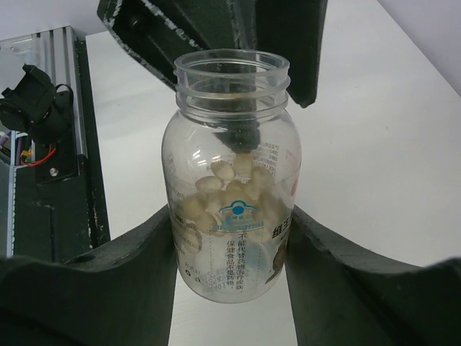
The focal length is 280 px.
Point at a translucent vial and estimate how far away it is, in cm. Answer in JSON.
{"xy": [231, 147], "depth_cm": 8.6}
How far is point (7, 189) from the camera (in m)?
0.485
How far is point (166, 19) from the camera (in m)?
0.114
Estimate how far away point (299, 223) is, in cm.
11.0
